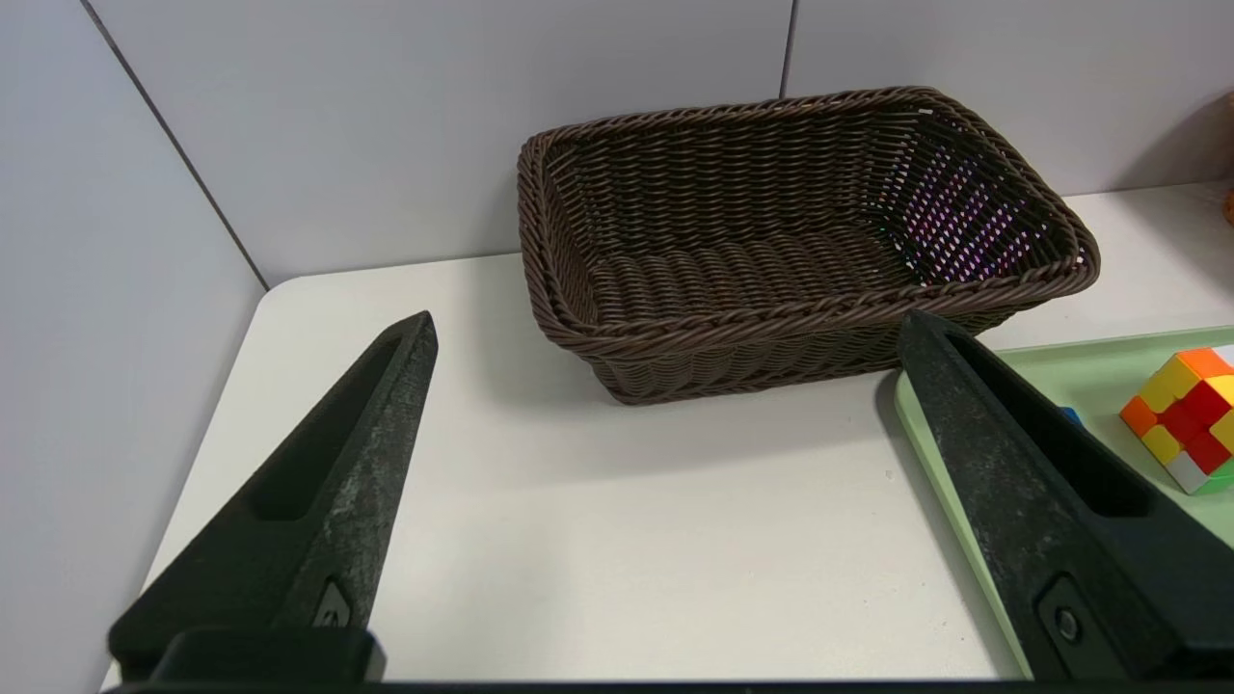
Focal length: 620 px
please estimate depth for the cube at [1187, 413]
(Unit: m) The cube at [1187, 413] sits about 0.319m away.
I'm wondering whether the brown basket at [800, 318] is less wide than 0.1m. No.
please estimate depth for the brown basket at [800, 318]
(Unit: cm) Looks like 29.6cm.
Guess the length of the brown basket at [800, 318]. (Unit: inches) 11.7in or so.
